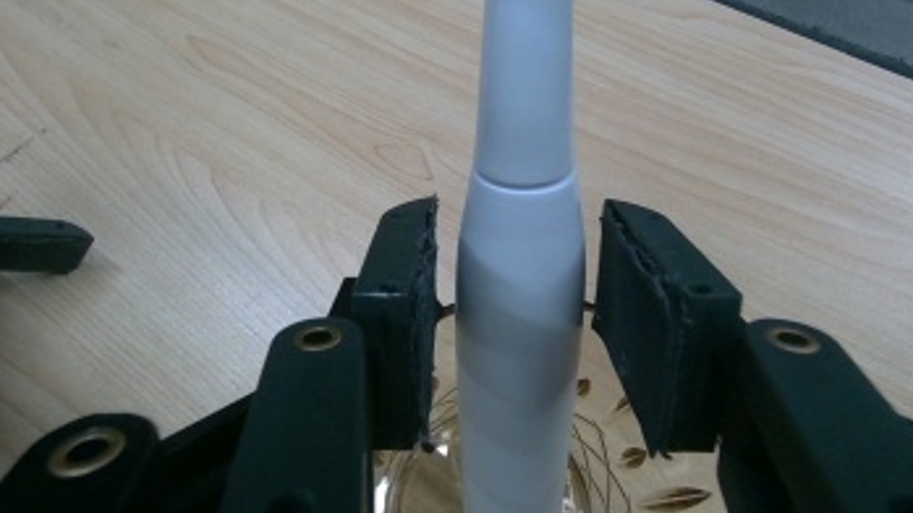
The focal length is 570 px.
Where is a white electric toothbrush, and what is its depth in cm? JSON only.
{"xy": [521, 255], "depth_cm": 8.5}
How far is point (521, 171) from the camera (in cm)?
8.1
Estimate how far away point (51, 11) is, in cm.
30.0
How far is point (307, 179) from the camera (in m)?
0.251
